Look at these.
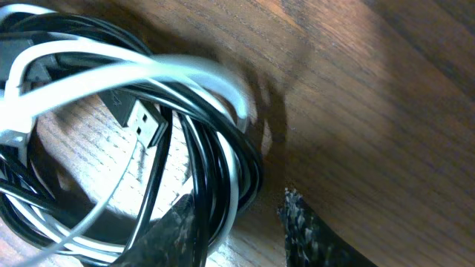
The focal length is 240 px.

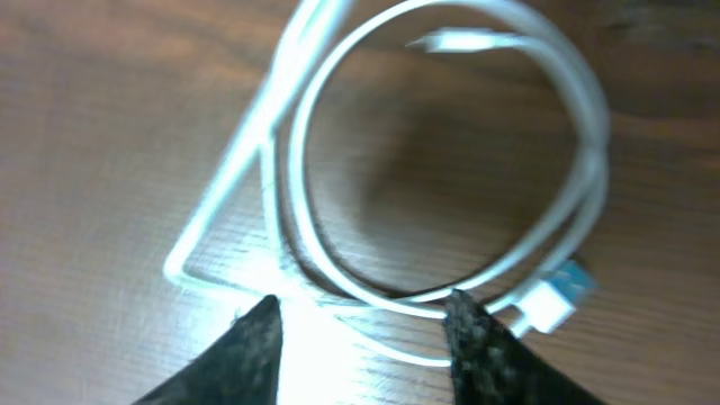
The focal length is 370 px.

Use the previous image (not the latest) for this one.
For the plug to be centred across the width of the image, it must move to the right.
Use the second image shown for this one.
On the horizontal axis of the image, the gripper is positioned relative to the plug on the left.
